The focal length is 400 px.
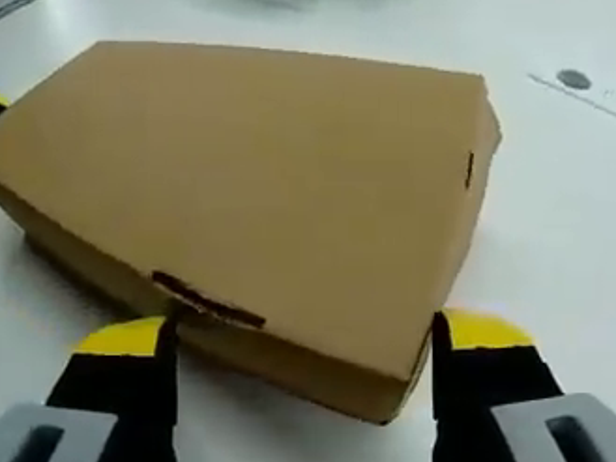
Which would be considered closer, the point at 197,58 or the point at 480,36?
the point at 197,58

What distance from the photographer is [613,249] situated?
0.645 feet

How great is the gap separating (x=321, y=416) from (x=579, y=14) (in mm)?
616

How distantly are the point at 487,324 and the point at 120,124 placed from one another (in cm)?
17.9

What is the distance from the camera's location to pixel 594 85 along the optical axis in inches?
11.96

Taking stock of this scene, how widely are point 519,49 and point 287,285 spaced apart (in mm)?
407

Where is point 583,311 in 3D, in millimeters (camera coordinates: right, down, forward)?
(151, 54, 179)

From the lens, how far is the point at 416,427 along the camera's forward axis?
16.2 centimetres

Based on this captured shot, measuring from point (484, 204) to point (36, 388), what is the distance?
300 mm

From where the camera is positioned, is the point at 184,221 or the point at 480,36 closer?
the point at 184,221

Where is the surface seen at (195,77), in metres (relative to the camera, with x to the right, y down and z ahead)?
(-0.060, -0.080, 0.192)

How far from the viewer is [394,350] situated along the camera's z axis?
9.3 centimetres

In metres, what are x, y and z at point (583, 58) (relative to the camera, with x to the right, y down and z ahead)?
(0.318, -0.176, 0.336)

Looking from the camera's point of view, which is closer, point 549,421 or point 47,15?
point 549,421

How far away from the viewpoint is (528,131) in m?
0.28

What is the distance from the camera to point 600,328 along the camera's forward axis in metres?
0.17

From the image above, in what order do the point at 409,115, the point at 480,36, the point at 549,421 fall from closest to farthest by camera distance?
the point at 549,421, the point at 409,115, the point at 480,36

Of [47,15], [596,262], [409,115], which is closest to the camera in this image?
[409,115]

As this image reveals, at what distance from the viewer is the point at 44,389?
18.1 centimetres

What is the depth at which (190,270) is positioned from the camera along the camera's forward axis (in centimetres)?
11.7

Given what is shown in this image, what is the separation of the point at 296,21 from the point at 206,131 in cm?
38.3

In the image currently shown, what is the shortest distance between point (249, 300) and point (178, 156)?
0.08 metres

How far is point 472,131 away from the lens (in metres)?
0.14
